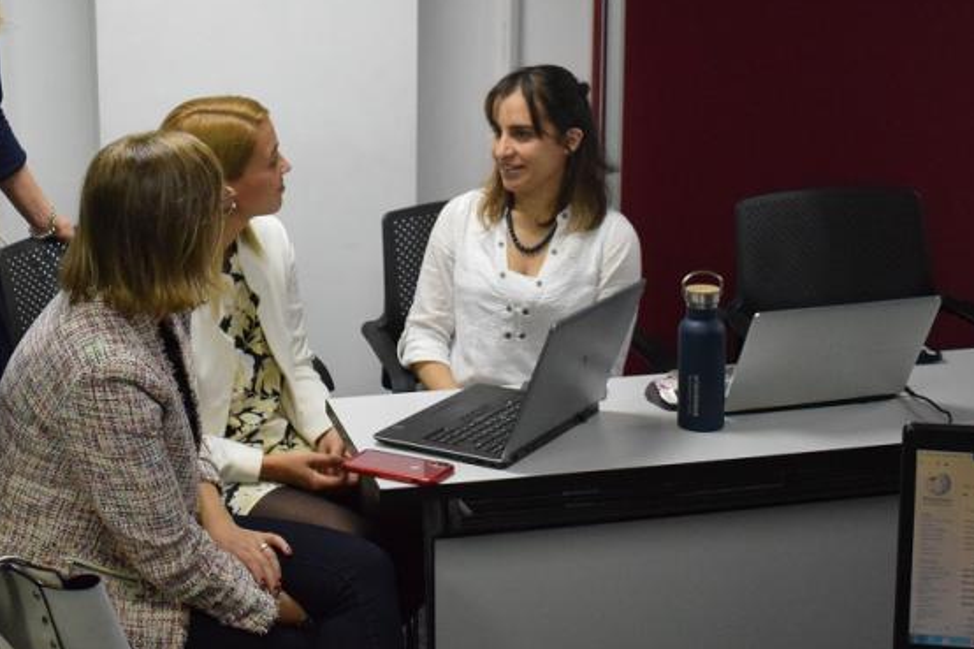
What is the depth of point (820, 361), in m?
2.36
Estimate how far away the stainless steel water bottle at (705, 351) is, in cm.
237.1
